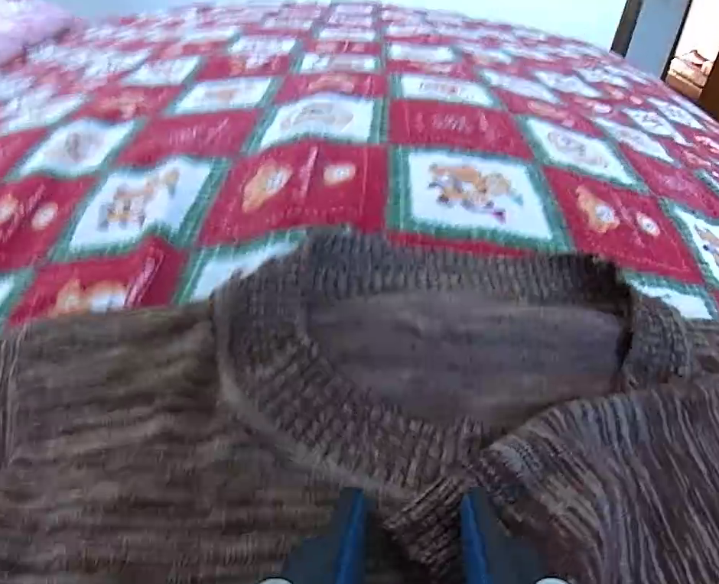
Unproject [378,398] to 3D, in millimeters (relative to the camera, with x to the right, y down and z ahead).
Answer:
(5, 31, 135)

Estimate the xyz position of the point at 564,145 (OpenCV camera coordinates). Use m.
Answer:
(0.151, -0.118, 0.322)

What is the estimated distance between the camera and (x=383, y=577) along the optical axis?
0.321ft

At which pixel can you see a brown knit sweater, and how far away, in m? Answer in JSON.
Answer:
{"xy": [120, 437], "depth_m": 0.121}

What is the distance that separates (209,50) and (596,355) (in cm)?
55.3

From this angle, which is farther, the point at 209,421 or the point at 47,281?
the point at 47,281

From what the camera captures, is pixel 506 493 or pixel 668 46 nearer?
pixel 506 493

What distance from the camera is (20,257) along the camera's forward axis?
8.21 inches

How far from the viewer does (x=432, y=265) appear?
187 millimetres

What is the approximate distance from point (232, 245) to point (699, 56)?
14.915 feet

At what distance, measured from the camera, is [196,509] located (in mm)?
107

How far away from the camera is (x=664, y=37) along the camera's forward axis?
9.618 feet

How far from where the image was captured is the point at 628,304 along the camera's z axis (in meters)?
0.17

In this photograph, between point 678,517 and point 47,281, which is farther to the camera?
point 47,281

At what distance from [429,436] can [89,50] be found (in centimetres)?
84.5

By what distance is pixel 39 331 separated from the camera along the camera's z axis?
151mm

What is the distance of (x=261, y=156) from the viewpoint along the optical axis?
278mm

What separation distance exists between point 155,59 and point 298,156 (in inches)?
15.05
